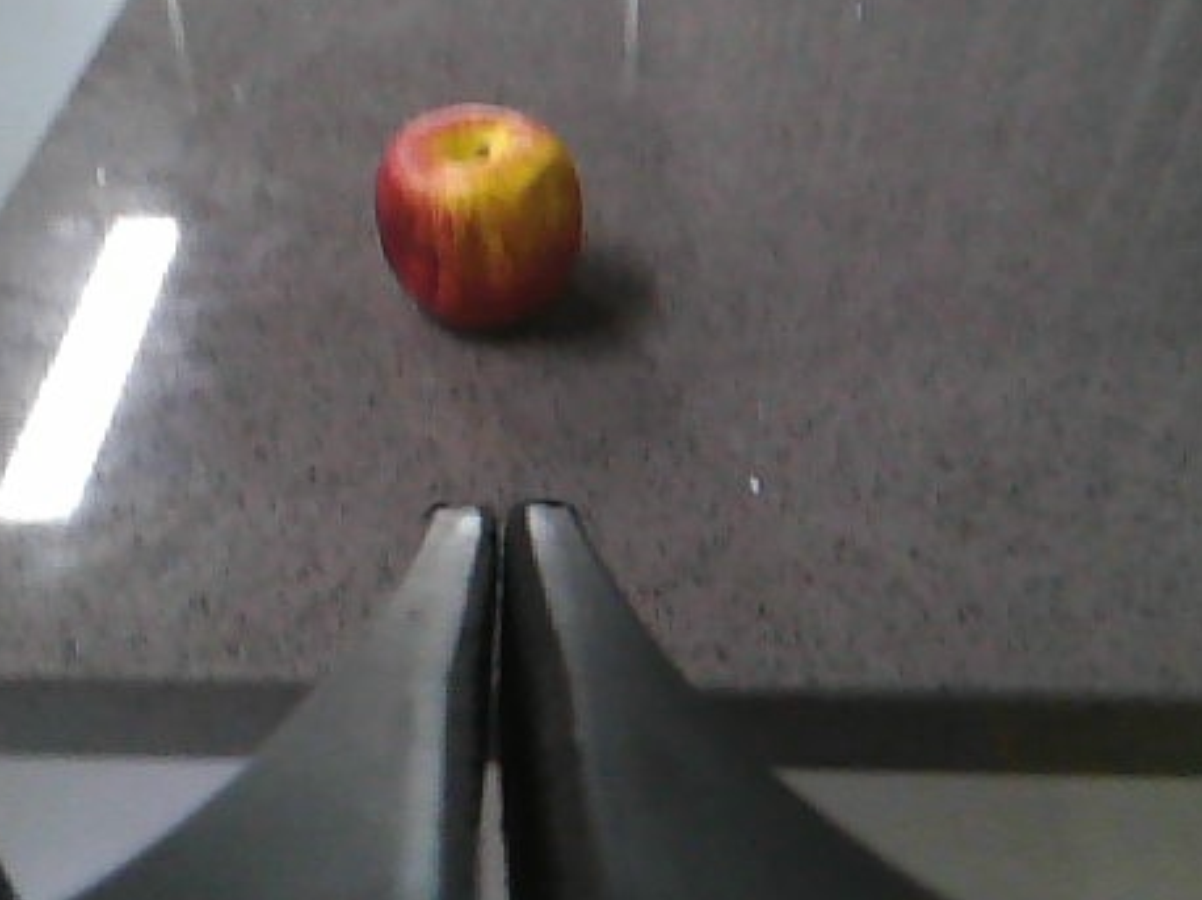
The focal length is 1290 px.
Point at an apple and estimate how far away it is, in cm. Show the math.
Pixel: (478, 182)
Endpoints: (478, 106), (478, 329)
Apparent size = 329 - 106 = 223 px
True size ≈ 7.9 cm
Distance from the camera = focal length * true size / apparent size = 1290 * 7.9 / 223 = 45.7 cm
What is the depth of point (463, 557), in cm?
10.8
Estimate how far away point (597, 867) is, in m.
0.067
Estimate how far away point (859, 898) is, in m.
0.064
